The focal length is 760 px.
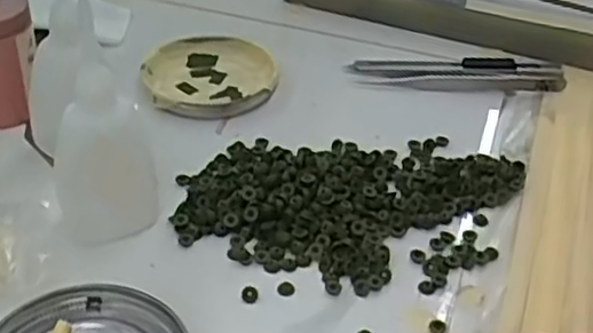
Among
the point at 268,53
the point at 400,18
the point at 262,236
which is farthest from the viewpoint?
the point at 400,18

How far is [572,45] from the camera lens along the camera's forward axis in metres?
0.479

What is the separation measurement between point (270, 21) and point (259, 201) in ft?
0.690

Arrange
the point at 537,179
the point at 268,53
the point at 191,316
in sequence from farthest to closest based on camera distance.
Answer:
the point at 268,53
the point at 537,179
the point at 191,316

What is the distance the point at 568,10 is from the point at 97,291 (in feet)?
1.330

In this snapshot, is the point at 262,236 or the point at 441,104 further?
the point at 441,104

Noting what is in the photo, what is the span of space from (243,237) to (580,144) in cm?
19.5

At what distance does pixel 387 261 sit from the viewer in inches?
13.47

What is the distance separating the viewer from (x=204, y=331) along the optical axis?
1.000ft

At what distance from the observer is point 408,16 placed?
51.9 centimetres

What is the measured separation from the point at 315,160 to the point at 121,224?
99 millimetres

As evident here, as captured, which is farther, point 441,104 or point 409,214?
point 441,104

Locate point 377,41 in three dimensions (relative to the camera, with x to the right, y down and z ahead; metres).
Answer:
(0.054, -0.084, 0.507)

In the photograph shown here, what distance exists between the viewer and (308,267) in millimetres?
338

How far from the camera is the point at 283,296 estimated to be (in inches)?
12.80

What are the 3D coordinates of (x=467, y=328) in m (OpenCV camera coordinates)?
(0.070, 0.066, 0.315)

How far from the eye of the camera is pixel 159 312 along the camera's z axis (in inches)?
12.11

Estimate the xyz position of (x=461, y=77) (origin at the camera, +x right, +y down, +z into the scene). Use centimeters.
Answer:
(10.0, -5.4, 45.9)

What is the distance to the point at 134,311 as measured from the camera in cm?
30.9

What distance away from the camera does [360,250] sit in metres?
0.343

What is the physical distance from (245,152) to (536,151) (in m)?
0.155

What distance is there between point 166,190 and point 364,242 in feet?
0.334

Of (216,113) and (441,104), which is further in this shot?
(441,104)
